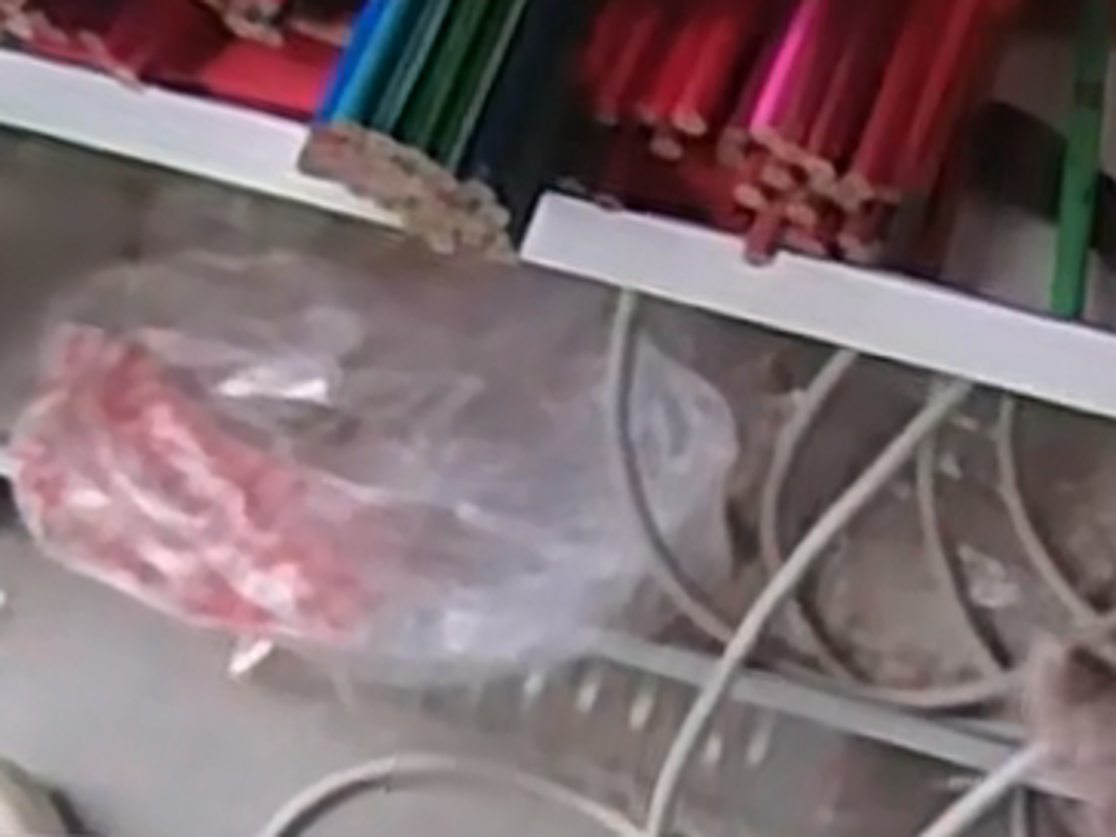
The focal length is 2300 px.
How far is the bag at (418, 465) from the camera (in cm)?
82.9
